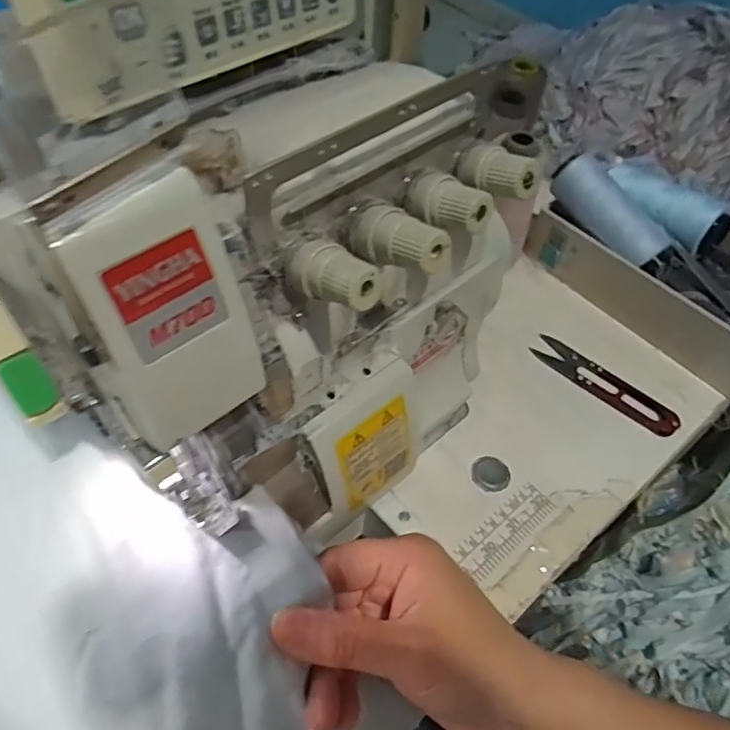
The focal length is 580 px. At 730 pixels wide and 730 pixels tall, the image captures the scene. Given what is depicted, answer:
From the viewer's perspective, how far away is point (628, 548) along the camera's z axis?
781 millimetres

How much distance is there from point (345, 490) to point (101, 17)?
0.759ft

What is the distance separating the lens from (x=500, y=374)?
44.7cm

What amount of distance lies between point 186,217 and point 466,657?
0.20m

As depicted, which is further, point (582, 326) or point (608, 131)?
point (608, 131)

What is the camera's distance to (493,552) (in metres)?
0.36

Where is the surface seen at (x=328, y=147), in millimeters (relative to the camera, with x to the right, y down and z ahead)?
(-14, -78, 219)

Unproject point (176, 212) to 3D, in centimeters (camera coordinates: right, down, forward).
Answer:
(-5.6, -4.4, 17.5)

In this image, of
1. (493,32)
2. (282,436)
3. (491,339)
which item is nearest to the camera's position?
(282,436)

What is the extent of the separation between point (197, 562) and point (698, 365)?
40.6 centimetres

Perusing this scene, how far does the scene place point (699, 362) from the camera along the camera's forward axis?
457 millimetres

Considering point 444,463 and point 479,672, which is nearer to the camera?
point 479,672

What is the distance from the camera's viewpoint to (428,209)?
24.9 cm

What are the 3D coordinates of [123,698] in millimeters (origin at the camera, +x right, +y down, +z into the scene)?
(-92, 127, 205)

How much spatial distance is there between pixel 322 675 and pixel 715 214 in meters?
0.44

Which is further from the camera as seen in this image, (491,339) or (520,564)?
(491,339)

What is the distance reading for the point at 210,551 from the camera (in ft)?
0.79

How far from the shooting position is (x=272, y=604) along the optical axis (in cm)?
23.3

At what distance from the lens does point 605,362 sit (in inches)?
18.31

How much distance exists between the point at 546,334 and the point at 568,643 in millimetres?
511

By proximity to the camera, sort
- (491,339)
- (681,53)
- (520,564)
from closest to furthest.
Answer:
(520,564)
(491,339)
(681,53)

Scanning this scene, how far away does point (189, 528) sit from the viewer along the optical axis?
0.808 ft

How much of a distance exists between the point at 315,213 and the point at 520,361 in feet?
0.90
